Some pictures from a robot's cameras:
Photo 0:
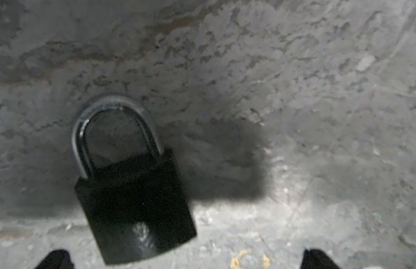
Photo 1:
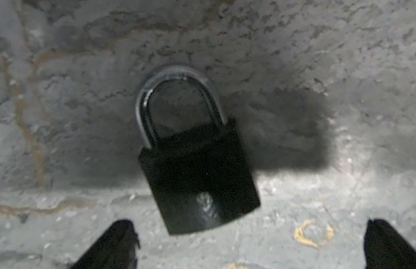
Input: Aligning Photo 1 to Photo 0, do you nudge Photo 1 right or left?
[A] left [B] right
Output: A
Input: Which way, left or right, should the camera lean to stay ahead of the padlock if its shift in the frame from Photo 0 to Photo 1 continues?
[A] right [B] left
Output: A
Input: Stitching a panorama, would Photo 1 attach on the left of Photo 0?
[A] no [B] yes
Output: B
